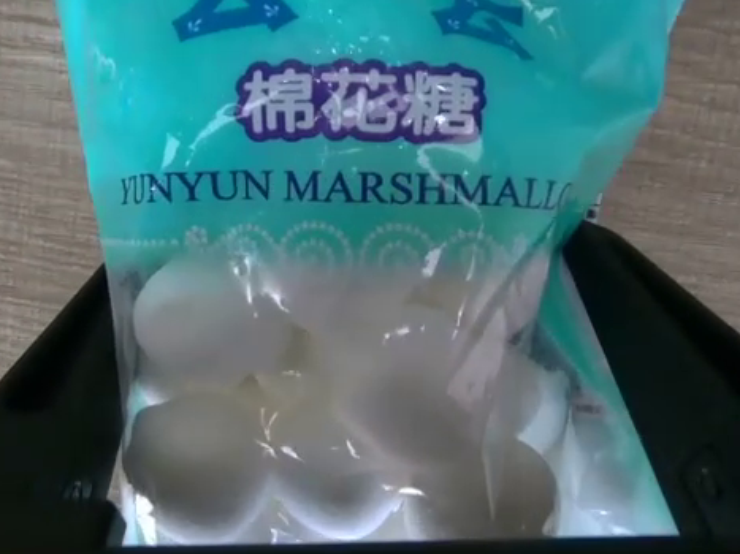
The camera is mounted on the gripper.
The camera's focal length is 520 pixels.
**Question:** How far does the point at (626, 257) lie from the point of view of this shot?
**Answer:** 10.0 centimetres

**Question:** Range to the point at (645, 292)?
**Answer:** 9.4 centimetres

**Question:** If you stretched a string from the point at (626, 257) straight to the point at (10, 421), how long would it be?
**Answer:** 10.5 centimetres

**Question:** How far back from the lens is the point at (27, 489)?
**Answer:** 6.1 centimetres

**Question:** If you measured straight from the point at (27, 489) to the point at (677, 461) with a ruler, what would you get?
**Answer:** 9.6 centimetres

